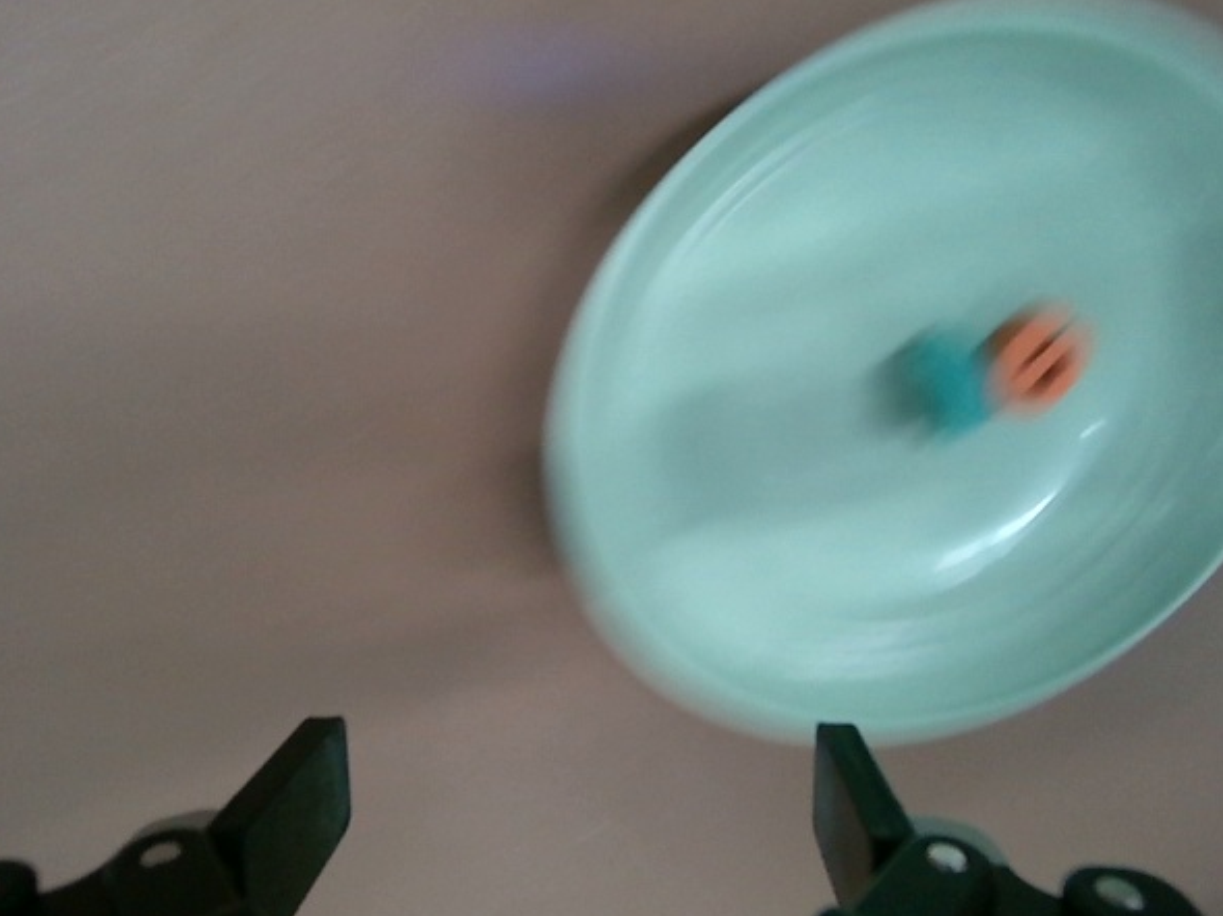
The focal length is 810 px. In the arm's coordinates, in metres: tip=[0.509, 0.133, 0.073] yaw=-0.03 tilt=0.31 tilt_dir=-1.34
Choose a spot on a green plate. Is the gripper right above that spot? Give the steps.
Green plate: at (794, 558)
Where the gripper would land: (578, 542)
Offset right in the picture ~ 0.064 m
Offset up in the picture ~ -0.007 m
Picture right, in the arm's axes = (cos(yaw), sin(yaw)) = (cos(-0.03), sin(-0.03)) = (1.000, -0.030)
Picture up, in the arm's axes = (-sin(yaw), cos(yaw)) = (0.030, 1.000)
Move = offset right * picture right + offset up * picture up = 0.064 * (1.000, -0.030) + (-0.007) * (0.030, 1.000) = (0.064, -0.009) m
Target = tip + move = (0.509, 0.133) + (0.064, -0.009) = (0.573, 0.124) m
Distance to move = sqrt(0.064**2 + (-0.009)**2) = 0.065 m
Lined up (within 0.02 m)? 0.065 >= 0.02, so no
